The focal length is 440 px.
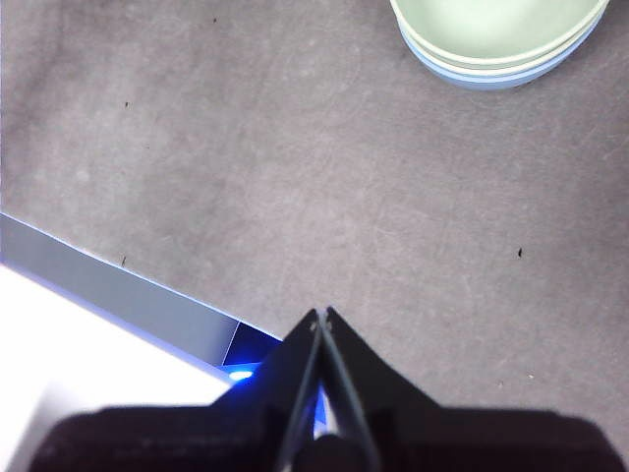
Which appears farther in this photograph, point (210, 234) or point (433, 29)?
point (210, 234)

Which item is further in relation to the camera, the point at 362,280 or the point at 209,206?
the point at 209,206

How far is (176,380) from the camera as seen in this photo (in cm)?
37.4

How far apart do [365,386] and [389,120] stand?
309 mm

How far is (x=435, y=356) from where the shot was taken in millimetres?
331

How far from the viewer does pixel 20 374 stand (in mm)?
432

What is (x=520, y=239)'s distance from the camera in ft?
1.062

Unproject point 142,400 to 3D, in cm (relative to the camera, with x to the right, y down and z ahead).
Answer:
(-15.3, 14.2, 38.1)

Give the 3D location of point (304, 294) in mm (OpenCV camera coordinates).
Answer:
(-15, 50, 369)

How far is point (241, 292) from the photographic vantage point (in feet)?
1.267

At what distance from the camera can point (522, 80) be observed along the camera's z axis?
30.3cm

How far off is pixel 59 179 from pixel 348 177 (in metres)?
0.311

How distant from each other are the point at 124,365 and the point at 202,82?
0.270m

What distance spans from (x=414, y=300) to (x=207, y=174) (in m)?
0.218

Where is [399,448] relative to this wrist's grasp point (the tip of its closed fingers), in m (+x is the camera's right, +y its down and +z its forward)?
(0.010, 0.001, -0.077)

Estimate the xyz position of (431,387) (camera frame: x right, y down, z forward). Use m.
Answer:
(0.081, 0.114, 0.329)

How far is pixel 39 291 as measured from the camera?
43.4 centimetres

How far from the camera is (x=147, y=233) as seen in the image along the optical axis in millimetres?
423

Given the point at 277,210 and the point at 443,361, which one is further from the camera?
the point at 277,210

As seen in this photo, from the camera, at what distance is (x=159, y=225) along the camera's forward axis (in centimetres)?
42.0

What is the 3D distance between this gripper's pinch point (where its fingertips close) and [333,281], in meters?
0.229

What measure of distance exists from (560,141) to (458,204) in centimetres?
8.4

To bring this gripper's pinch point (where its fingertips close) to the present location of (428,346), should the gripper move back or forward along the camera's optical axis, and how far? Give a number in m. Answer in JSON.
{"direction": "forward", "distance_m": 0.200}

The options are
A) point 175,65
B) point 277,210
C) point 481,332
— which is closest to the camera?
point 481,332

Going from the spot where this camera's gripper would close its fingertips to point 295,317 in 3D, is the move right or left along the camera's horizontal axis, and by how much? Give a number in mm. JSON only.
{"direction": "left", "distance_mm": 22}

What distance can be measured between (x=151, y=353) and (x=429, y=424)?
37.5 cm

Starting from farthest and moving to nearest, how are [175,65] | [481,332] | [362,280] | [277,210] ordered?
[175,65] > [277,210] > [362,280] > [481,332]
